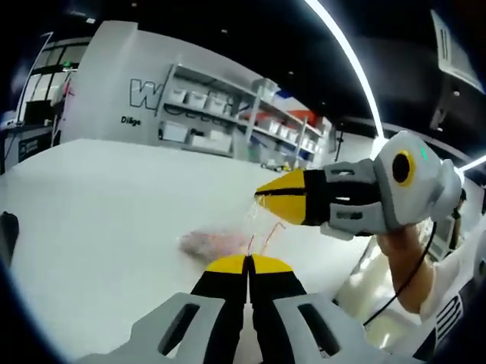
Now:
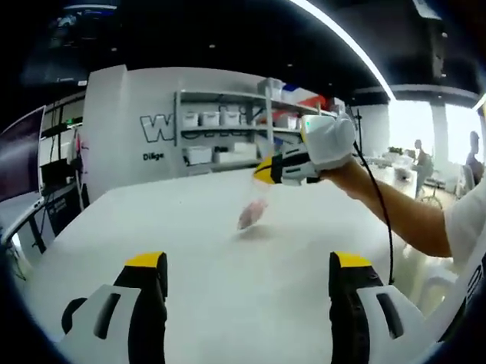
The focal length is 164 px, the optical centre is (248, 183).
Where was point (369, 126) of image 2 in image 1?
[348, 152]
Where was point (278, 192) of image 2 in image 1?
[234, 179]
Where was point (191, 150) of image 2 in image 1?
[168, 124]
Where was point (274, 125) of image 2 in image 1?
[256, 124]
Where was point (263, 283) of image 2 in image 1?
[176, 251]
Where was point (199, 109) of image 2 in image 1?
[189, 87]
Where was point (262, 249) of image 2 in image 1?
[191, 220]
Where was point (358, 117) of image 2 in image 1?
[340, 140]
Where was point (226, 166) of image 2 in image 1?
[196, 149]
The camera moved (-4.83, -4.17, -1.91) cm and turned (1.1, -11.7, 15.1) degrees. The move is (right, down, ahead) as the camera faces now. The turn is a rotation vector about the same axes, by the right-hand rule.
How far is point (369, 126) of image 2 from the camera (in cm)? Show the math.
Same point in image 1: (348, 152)
Lens distortion: too large to triangulate
Depth by eye: about 407.2 cm
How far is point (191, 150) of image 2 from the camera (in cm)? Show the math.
Same point in image 1: (168, 124)
Lens distortion: too large to triangulate
Depth by eye: about 236.3 cm
